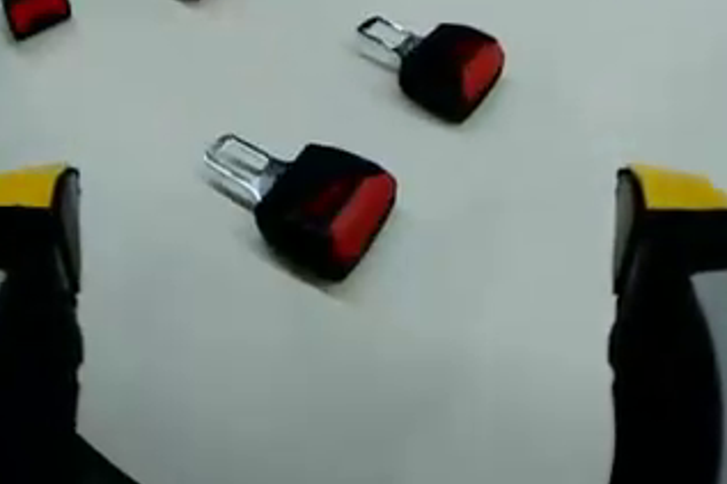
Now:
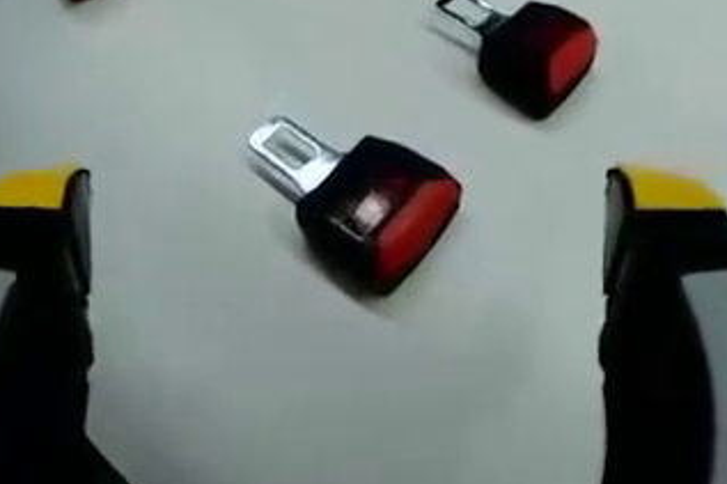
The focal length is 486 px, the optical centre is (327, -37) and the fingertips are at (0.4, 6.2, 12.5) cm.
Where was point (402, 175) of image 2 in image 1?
[345, 174]
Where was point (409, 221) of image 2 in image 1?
[355, 213]
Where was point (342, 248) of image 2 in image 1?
[297, 244]
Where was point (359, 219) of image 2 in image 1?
[312, 213]
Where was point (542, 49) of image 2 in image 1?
[455, 63]
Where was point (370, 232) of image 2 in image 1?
[323, 224]
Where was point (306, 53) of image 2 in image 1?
[242, 79]
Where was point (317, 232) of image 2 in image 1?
[274, 231]
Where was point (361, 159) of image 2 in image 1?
[306, 164]
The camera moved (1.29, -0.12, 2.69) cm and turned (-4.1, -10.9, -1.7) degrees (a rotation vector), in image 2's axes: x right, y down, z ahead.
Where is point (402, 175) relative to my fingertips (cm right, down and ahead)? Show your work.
In image 1: (345, 174)
Lens distortion: large, but it mostly cancels out here
Without the rotation = (345, 174) rotated by (4.1, 10.9, 1.7) degrees = (432, 140)
Shift in y = 140 - 175 = -35 px
Pixels from centre = 140 - (-37) = 177 px
Depth = (focal length × move down - pixels from centre × move ahead) / shift = (486 × (-0.12) - 177 × 2.69) / (-35) = (-58.32 - 476.13) / (-35) = -534.45 / (-35) = 15.3 cm
Right of the camera ≈ 2.6 cm
Down from the camera ≈ 7.2 cm
Offset = (right, down, depth) - fingertips = (2.6, 7.2, 15.3) - (0.4, 6.2, 12.5) = (2.2, 1.0, 2.8) cm
Between the fingers? no
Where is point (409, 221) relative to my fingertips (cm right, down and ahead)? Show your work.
In image 1: (355, 213)
Lens distortion: large, but it mostly cancels out here
Without the rotation = (355, 213) rotated by (4.1, 10.9, 1.7) degrees = (440, 179)
Shift in y = 179 - 221 = -42 px
Pixels from centre = 179 - (-37) = 216 px
Depth = (focal length × move down - pixels from centre × move ahead) / shift = (486 × (-0.12) - 216 × 2.69) / (-42) = (-58.32 - 581.04) / (-42) = -639.36 / (-42) = 15.2 cm
Right of the camera ≈ 2.9 cm
Down from the camera ≈ 9.1 cm
Offset = (right, down, depth) - fingertips = (2.9, 9.1, 15.2) - (0.4, 6.2, 12.5) = (2.5, 2.9, 2.7) cm
Between the fingers? no
